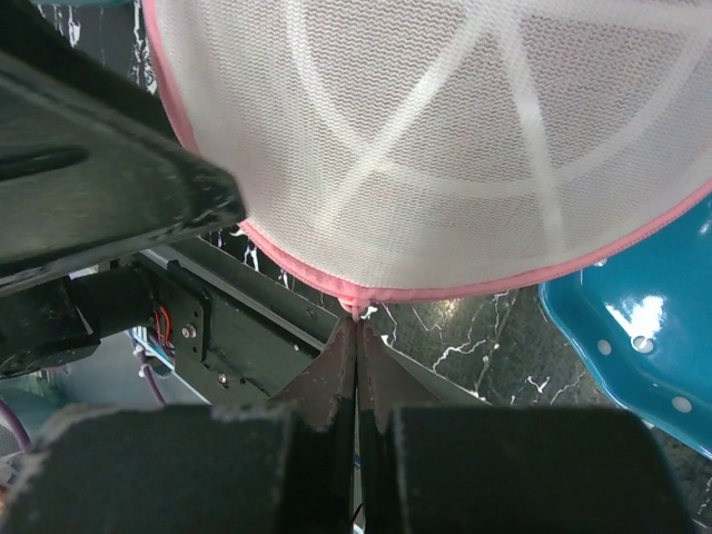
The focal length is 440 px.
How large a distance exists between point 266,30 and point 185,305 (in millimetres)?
355

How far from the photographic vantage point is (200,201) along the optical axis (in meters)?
0.11

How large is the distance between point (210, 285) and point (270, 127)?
1.014 ft

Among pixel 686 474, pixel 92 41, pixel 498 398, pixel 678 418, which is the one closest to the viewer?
pixel 678 418

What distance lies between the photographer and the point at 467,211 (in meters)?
0.12

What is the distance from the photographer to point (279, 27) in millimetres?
96

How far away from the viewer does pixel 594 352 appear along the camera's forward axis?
7.55 inches

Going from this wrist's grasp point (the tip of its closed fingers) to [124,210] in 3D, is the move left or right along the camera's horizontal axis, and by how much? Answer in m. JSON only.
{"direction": "left", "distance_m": 0.055}

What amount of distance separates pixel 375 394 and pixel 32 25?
16.3 centimetres

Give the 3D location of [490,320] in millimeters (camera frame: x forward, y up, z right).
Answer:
(241, -27, 72)

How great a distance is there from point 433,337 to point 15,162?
22.0 cm

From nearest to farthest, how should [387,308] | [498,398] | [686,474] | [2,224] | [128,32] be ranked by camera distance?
[2,224], [686,474], [498,398], [387,308], [128,32]

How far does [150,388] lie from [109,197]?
0.46m

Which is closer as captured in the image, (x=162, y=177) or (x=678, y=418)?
(x=162, y=177)

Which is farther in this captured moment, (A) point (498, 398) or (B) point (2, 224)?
(A) point (498, 398)

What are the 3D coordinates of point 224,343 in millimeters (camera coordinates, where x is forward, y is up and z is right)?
(396, -65, -124)

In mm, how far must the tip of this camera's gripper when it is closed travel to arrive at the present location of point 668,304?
135

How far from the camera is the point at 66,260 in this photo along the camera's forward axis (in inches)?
4.03

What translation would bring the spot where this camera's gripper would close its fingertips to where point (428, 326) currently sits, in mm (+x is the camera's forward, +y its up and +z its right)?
(117, -14, 43)

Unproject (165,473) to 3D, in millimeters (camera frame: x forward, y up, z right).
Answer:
(31, -15, -14)

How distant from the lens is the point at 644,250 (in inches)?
7.17

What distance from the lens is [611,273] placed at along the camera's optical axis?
0.19 metres

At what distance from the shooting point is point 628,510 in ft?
0.10

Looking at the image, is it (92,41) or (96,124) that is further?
(92,41)

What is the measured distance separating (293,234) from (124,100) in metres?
0.08

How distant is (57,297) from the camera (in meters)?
0.35

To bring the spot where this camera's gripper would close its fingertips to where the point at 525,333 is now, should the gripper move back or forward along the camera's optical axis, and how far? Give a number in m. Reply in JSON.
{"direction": "forward", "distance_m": 0.082}
